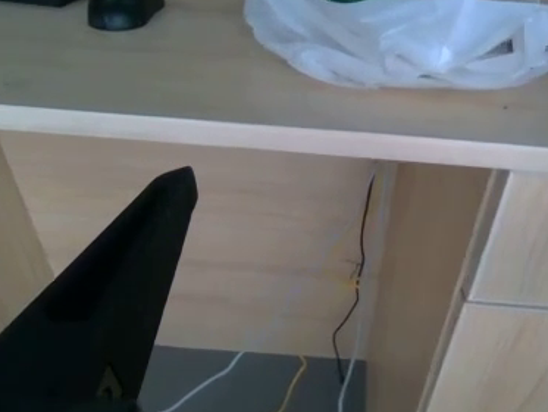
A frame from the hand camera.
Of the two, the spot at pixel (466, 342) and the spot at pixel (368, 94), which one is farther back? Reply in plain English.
Looks like the spot at pixel (466, 342).
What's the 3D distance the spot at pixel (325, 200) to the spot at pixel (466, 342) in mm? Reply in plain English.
That's roughly 495 mm.
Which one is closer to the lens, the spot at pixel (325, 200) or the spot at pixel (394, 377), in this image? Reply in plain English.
The spot at pixel (394, 377) is nearer.
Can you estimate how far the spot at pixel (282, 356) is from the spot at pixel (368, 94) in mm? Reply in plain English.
About 943 mm apart.
